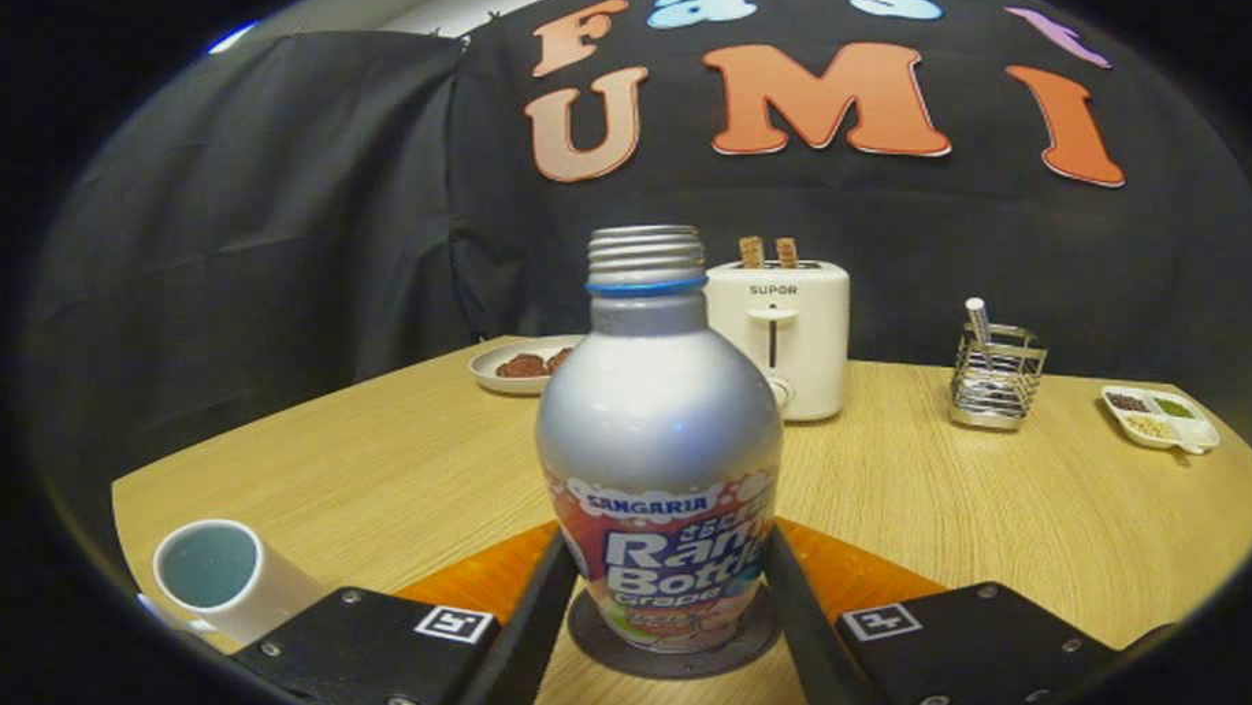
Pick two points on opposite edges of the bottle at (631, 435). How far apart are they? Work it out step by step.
Real span ≈ 6.0 cm
Edges: (536, 426), (779, 450)
Apparent span = √((779 − 536)² + (450 − 426)²) = 244 px
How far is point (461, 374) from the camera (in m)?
0.598
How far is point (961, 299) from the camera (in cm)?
53.8
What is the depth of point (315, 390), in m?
0.633
